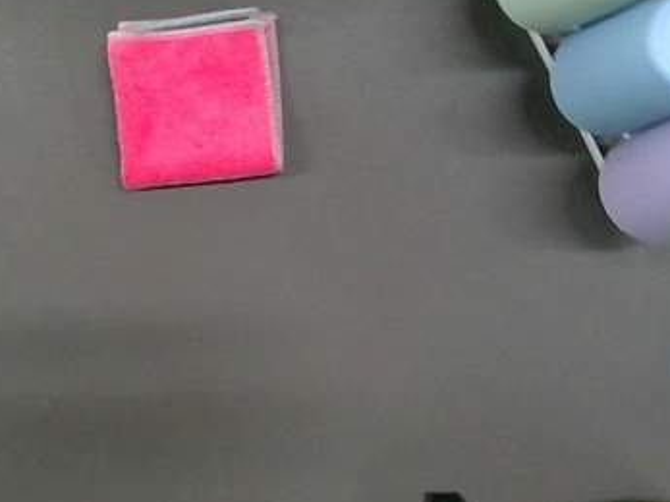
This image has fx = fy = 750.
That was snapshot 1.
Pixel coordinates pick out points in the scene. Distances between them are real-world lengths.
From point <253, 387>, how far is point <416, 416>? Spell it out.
Thirteen centimetres
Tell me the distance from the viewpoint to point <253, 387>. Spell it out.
Fifty-nine centimetres
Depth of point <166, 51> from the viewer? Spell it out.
Fifty-three centimetres
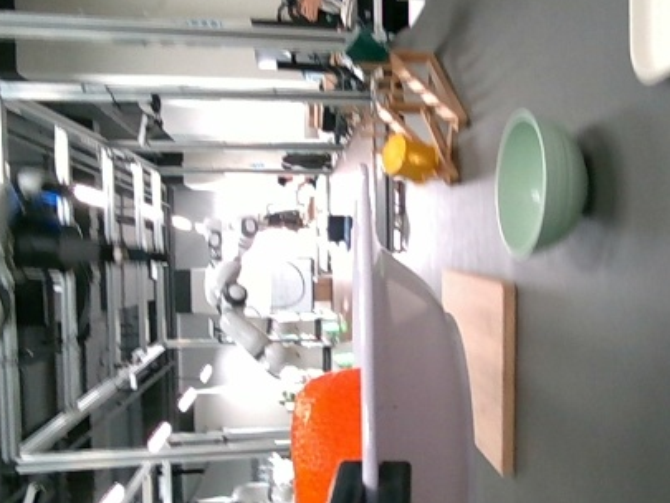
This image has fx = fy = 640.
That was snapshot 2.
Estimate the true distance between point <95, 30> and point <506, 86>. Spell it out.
One hundred two centimetres
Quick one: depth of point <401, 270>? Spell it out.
Nineteen centimetres
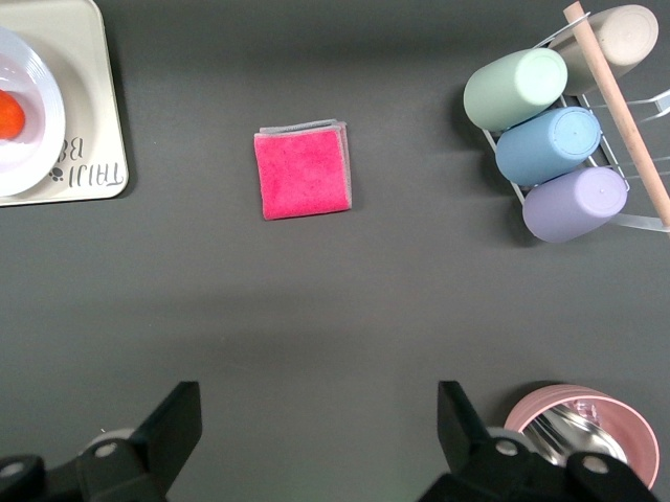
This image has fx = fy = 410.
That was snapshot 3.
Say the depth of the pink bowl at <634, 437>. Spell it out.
Fifty-four centimetres
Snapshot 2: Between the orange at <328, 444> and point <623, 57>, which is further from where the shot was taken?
Point <623, 57>
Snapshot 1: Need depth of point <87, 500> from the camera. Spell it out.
Sixty-one centimetres
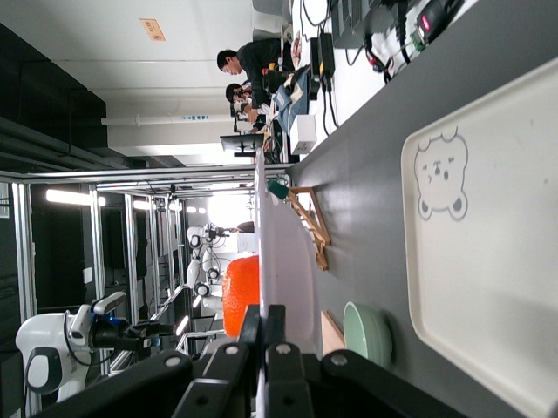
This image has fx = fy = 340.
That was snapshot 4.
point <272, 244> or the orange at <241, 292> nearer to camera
Point <272, 244>
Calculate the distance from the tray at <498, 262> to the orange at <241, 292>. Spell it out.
Twenty-four centimetres
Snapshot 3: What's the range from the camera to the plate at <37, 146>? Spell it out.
Fifty-five centimetres
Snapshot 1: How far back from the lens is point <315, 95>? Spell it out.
Fifty-six centimetres
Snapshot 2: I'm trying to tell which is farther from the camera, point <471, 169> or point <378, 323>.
Point <471, 169>
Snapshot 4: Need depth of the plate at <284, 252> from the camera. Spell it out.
Eighteen centimetres
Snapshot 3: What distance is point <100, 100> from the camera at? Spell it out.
Fifty-five centimetres
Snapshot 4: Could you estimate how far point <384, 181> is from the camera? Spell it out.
Fifty-six centimetres
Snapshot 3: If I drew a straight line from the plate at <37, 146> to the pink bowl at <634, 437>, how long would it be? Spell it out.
Ninety centimetres
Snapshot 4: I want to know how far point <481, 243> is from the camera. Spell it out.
Thirty-three centimetres
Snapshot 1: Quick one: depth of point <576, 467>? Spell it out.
Sixty-two centimetres
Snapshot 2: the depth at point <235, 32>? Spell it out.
One hundred fifty centimetres
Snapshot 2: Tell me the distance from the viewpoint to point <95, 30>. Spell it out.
One hundred forty-six centimetres
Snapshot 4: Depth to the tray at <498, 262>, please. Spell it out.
Thirty-one centimetres
